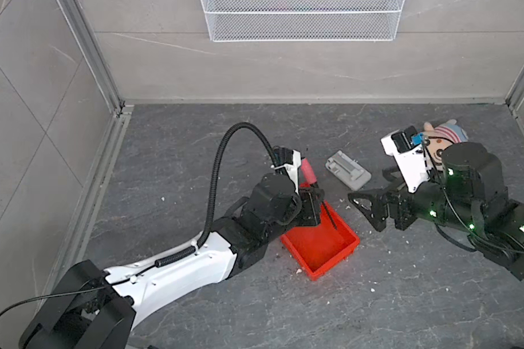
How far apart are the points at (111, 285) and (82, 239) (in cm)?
60.8
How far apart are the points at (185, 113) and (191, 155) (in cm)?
15.9
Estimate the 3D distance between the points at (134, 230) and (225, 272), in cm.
46.5
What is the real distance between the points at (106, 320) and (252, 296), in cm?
48.6
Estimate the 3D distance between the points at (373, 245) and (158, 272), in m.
0.568
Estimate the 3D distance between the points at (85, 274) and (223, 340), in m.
0.445
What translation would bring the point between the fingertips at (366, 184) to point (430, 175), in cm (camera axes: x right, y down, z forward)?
9.3, -1.9, -5.1
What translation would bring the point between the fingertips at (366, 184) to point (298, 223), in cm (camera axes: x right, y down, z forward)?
-11.8, 7.6, 3.8
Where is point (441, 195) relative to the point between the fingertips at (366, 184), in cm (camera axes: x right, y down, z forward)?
8.7, 0.3, -12.0
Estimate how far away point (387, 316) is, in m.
0.849
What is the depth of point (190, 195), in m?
1.037
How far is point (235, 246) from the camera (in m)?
0.600
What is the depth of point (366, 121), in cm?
119.6
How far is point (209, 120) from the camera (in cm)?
119.3
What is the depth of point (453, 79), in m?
1.219
